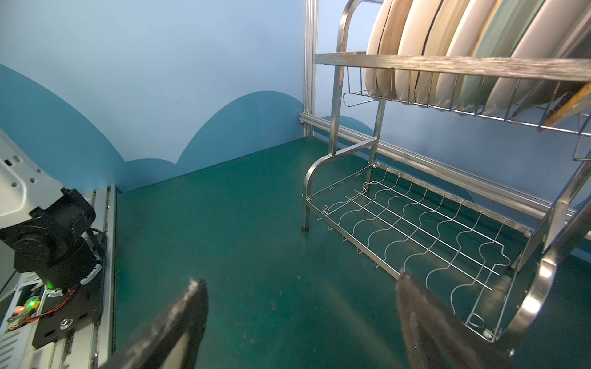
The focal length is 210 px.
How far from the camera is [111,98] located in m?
0.53

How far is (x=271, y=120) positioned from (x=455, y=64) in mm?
696

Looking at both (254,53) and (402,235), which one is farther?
(254,53)

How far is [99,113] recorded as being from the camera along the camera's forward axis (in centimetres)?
53.1

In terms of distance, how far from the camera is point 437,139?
0.55 metres

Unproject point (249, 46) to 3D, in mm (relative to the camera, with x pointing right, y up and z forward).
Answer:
(-153, 387, 678)

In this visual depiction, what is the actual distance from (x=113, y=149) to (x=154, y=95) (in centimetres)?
18.0

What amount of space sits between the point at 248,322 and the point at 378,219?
0.34m

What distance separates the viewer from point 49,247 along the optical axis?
284mm

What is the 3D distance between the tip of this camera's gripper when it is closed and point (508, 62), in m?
0.21

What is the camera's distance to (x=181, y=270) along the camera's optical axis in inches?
15.26

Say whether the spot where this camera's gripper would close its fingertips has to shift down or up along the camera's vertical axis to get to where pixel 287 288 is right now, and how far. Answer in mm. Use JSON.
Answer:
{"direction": "down", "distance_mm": 137}

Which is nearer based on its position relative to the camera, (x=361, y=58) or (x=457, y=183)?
(x=361, y=58)

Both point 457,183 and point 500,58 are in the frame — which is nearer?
point 500,58

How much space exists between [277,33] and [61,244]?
2.434 feet

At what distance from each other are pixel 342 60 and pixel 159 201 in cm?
56.6

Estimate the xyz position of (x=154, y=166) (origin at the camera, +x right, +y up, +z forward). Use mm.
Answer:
(-441, 18, 647)

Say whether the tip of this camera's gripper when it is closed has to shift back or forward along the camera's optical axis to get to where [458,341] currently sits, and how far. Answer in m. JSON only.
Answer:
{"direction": "back", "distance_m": 0.034}

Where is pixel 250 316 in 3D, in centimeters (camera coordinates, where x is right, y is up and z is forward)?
(-7.1, -20.8, 32.1)

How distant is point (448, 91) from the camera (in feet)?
0.71

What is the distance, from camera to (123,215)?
517mm

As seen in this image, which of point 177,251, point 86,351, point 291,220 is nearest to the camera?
point 86,351

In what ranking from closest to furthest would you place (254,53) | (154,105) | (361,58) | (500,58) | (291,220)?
1. (500,58)
2. (361,58)
3. (291,220)
4. (154,105)
5. (254,53)

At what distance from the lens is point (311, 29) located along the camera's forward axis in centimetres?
76.0

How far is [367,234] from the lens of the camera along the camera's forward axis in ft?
1.50

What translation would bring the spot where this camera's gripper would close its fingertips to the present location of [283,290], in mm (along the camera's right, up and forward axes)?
(-23, -139, 261)
